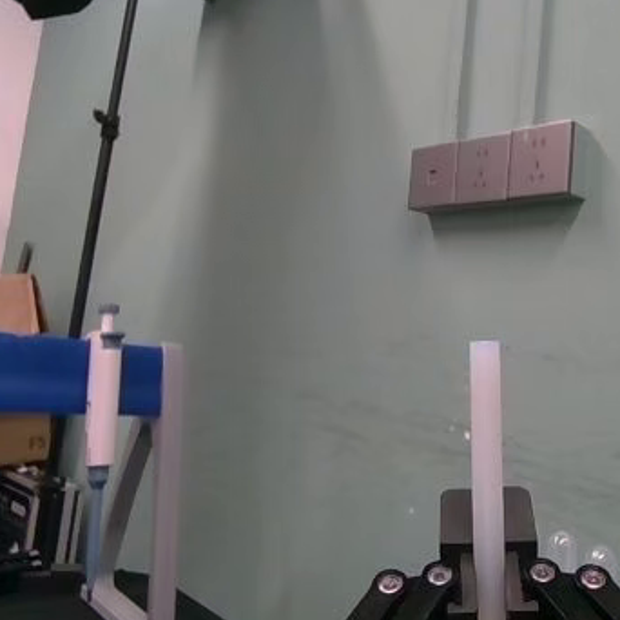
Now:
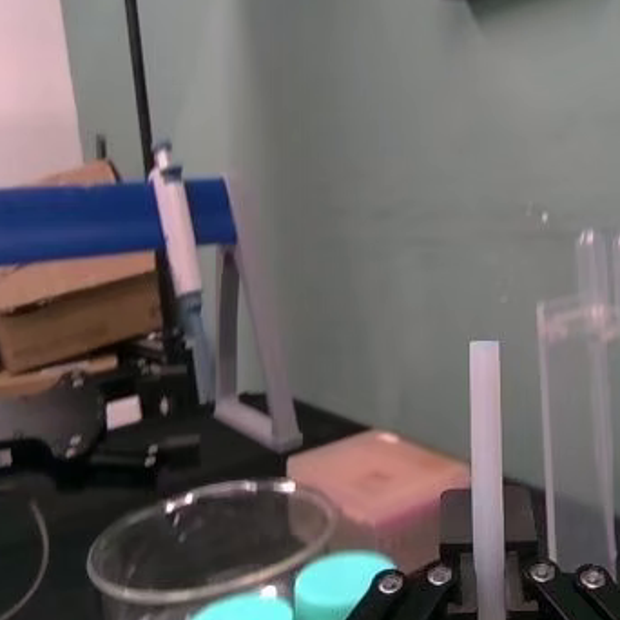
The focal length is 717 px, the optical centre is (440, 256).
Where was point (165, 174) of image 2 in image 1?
[106, 339]
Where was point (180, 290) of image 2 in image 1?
[88, 460]
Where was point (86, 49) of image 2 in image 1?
[41, 161]
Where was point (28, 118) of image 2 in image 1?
out of view
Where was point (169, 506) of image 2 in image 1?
out of view
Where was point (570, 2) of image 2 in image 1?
[524, 243]
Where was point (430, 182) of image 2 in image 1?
[360, 376]
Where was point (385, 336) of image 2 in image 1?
[280, 523]
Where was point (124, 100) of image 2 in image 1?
[66, 218]
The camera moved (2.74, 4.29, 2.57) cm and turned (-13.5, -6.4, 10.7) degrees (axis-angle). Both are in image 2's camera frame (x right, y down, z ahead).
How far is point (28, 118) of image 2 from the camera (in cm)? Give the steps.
Match in image 1: out of view, so can't triangulate
Depth: about 249.4 cm
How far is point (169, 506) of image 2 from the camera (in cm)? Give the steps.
Match in image 1: out of view, so can't triangulate
Depth: about 31.4 cm
